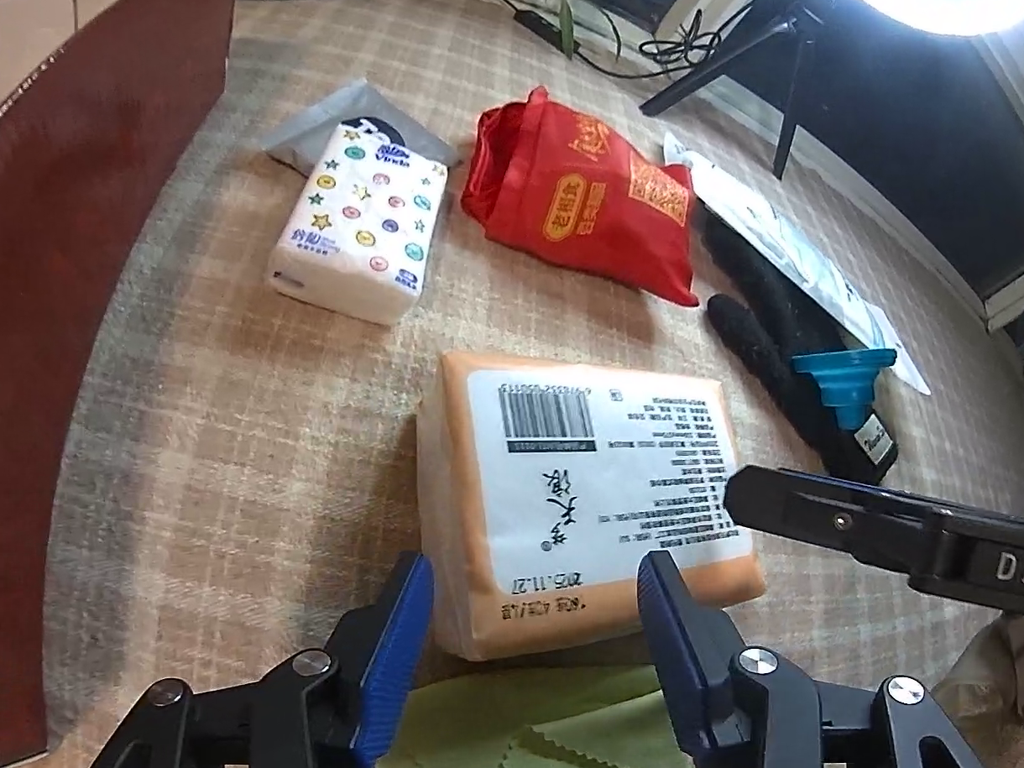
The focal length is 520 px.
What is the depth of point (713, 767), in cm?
6.4
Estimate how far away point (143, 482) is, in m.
0.127
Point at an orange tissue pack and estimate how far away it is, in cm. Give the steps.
Pixel: (591, 493)
Opposite edges: (580, 364), (599, 643)
Size in pixels = √((599 − 580)² + (643 − 364)²) = 280 px
Physical size ≈ 8.2 cm
Distance = focal length × physical size ÷ size in pixels = 520 × 8.2 ÷ 280 = 15.2 cm
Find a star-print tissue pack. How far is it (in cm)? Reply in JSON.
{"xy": [359, 232], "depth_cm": 16.1}
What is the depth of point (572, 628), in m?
0.126
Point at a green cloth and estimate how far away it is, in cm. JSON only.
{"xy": [539, 752], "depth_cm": 13.6}
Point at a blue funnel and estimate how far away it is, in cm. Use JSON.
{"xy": [841, 384], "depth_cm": 25.0}
